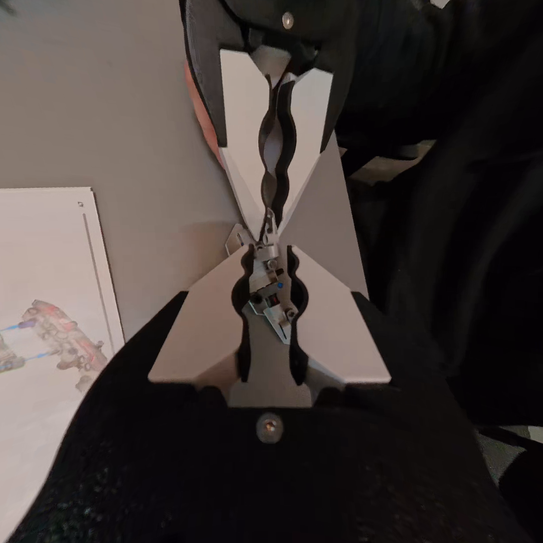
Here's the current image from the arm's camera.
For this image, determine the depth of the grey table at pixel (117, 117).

162mm

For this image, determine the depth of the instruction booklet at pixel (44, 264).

133mm

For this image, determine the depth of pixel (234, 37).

107mm

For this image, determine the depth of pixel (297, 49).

122mm

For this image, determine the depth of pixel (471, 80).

243mm

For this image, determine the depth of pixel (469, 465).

48mm

